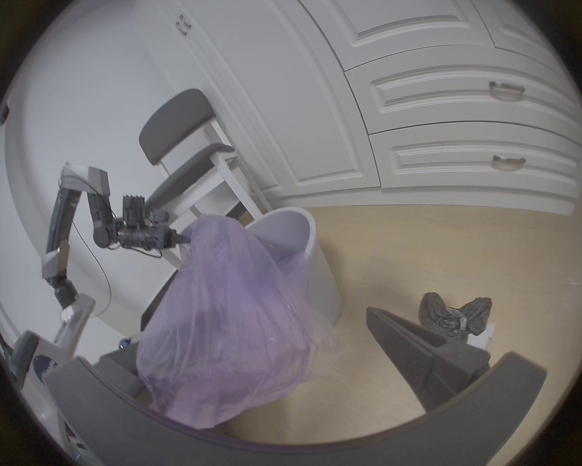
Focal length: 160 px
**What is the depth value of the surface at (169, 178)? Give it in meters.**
0.330

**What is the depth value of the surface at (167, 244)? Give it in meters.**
0.305

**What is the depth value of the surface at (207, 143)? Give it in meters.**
0.905

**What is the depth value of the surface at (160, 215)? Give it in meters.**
0.310

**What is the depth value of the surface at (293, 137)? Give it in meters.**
0.514

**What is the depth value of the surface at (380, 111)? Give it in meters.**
0.307

